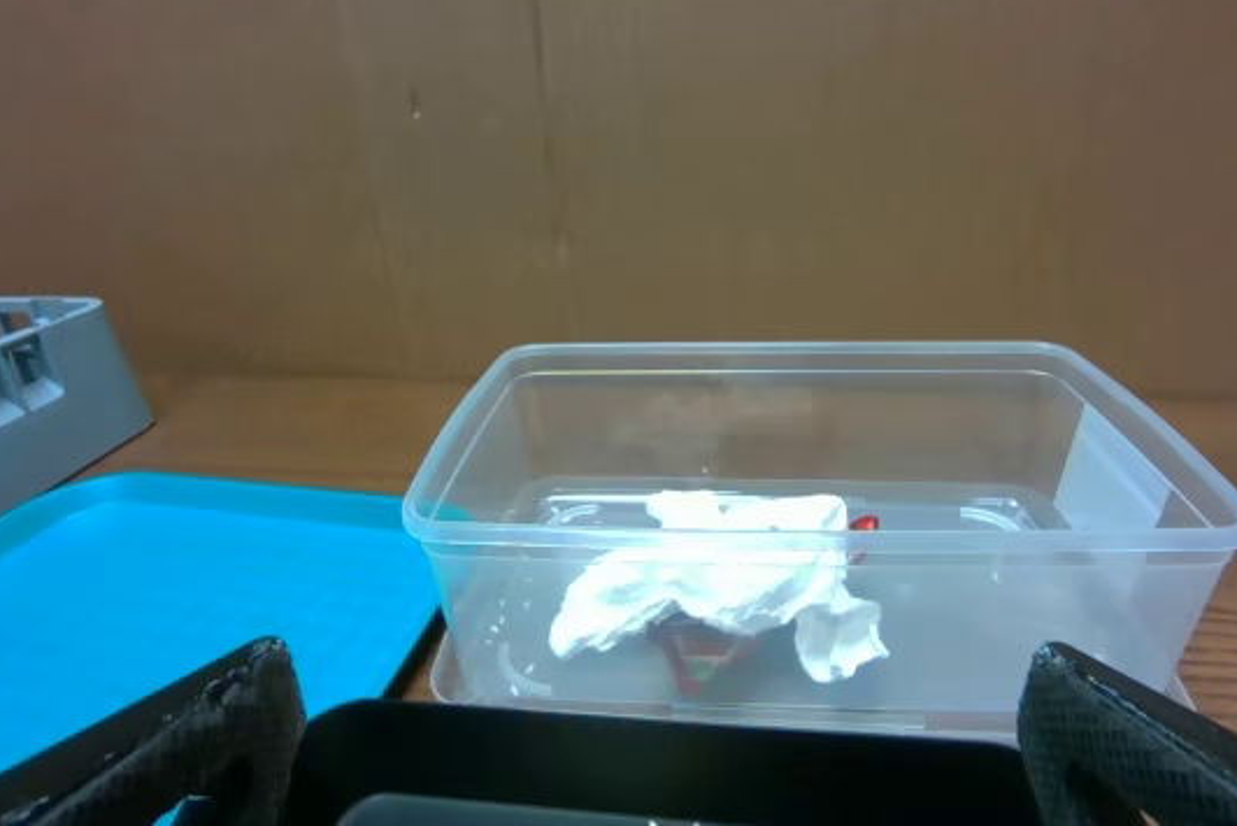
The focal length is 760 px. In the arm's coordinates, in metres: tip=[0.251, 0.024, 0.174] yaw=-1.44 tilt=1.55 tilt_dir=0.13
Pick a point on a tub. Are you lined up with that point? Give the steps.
Tub: at (826, 373)
Where the gripper would land if lowered vertically: below the image
Gap right in the image ~ 0.093 m
Gap up in the image ~ 0.325 m
Image right, in the arm's axes = (cos(yaw), sin(yaw)) = (cos(-1.44), sin(-1.44)) = (0.130, -0.991)
Image up, in the arm's axes = (-sin(yaw), cos(yaw)) = (0.991, 0.130)
Move = gap right * image right + gap up * image up = 0.093 * (0.130, -0.991) + 0.325 * (0.991, 0.130) = (0.334, -0.050) m
New position = tip + move = (0.251, 0.024) + (0.334, -0.050) = (0.585, -0.026) m
Distance to move = sqrt(0.334**2 + (-0.050)**2) = 0.338 m
Lined up (within 0.02 m)? 0.338 >= 0.02, so no
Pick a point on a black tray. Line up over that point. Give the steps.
Black tray: at (663, 745)
Where the gripper would land if lowered vertically: below the image
Gap right in the image ~ -0.002 m
Gap up in the image ~ 0.120 m
Image right, in the arm's axes = (cos(yaw), sin(yaw)) = (cos(-1.44), sin(-1.44)) = (0.130, -0.991)
Image up, in the arm's axes = (-sin(yaw), cos(yaw)) = (0.991, 0.130)
Move = gap right * image right + gap up * image up = -0.002 * (0.130, -0.991) + 0.120 * (0.991, 0.130) = (0.119, 0.018) m
New position = tip + move = (0.251, 0.024) + (0.119, 0.018) = (0.370, 0.042) m
Distance to move = sqrt(0.119**2 + 0.018**2) = 0.120 m
Lined up to begin with (within 0.02 m)? 0.120 >= 0.02, so no
